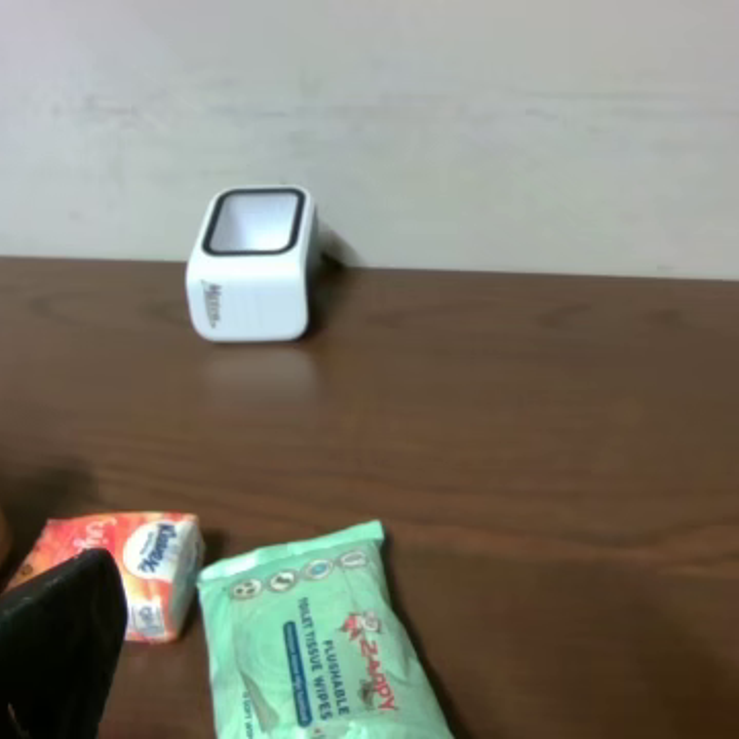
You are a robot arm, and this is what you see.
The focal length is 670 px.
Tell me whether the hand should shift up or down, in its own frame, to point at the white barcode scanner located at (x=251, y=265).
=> down
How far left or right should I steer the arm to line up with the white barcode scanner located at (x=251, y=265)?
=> left by 14.8 cm
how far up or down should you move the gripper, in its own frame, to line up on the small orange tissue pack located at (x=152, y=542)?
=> down by 11.7 cm
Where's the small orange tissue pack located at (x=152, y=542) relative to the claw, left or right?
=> left
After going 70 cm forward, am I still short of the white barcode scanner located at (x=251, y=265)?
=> no
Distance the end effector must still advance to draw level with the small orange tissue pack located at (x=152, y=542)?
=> 15.6 cm
